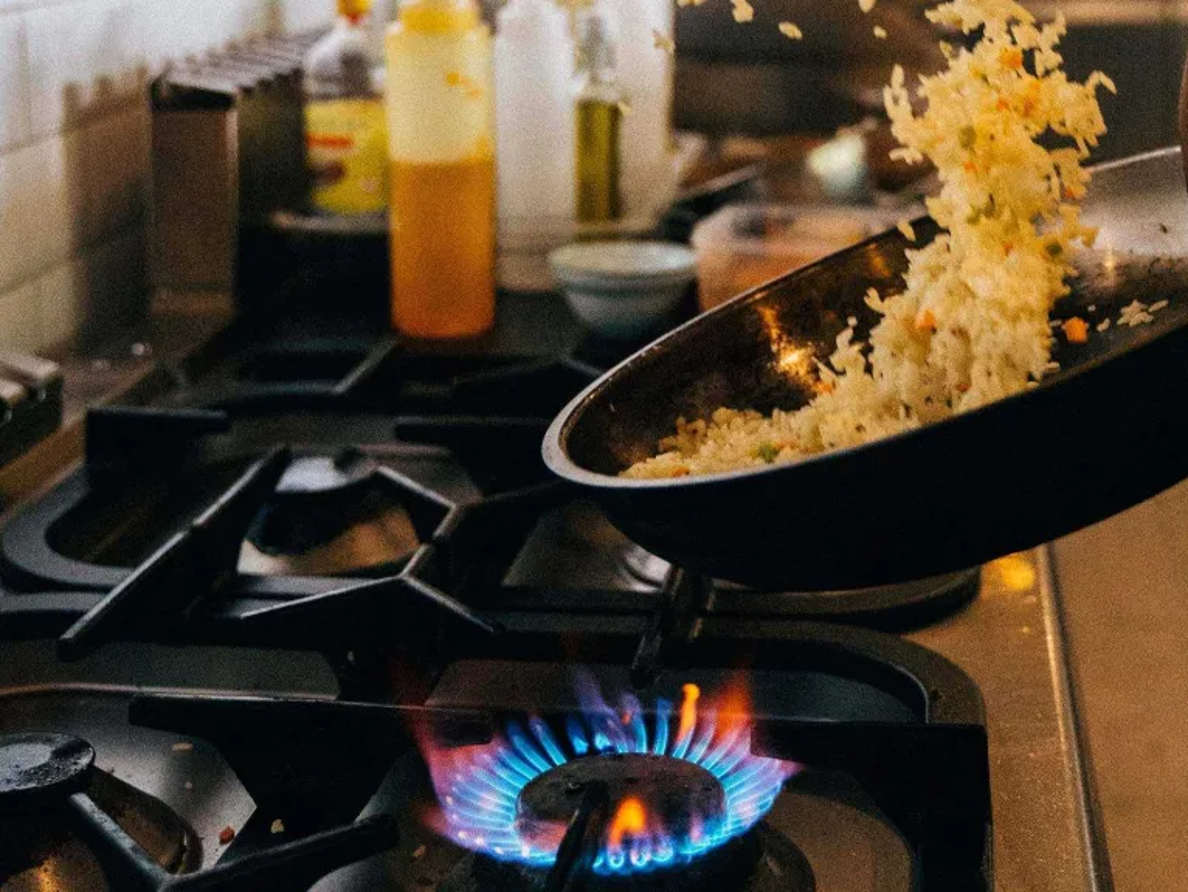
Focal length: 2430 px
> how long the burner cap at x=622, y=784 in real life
about 10.4 centimetres
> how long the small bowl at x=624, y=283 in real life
about 10.3 centimetres
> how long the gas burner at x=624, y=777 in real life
about 18.3 centimetres
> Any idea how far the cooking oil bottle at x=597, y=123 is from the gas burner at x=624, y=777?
about 88.7 centimetres
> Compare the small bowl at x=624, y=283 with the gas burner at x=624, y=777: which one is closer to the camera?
the gas burner
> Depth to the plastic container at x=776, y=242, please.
about 196.5 centimetres
